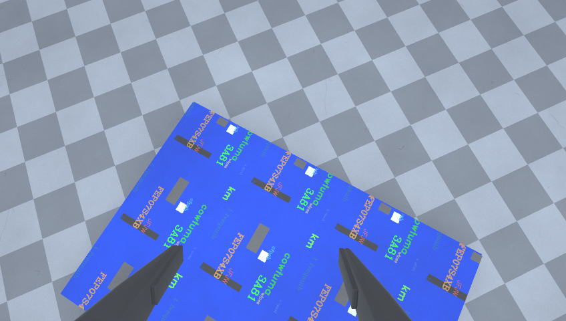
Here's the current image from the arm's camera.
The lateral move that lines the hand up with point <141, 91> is 8.3cm to the left.
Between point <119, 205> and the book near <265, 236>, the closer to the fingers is the book near <265, 236>.
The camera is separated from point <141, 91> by 21.3cm.
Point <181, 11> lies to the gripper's left.
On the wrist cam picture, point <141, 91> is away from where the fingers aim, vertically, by 7.0cm up.
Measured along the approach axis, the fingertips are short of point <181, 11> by 11.3cm.
